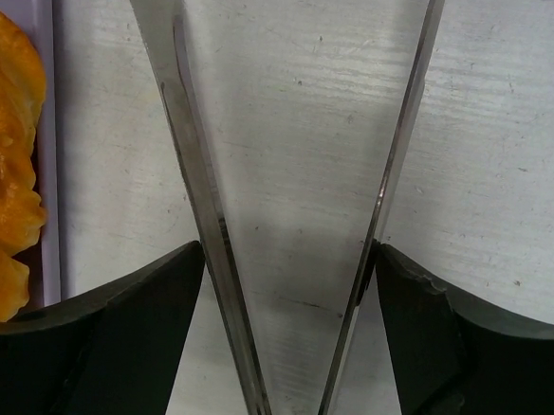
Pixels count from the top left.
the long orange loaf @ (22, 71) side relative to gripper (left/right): Left.
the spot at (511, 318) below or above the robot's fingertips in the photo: Below.
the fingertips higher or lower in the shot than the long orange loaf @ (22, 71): Lower.
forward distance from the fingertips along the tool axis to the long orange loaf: 3.9 centimetres.
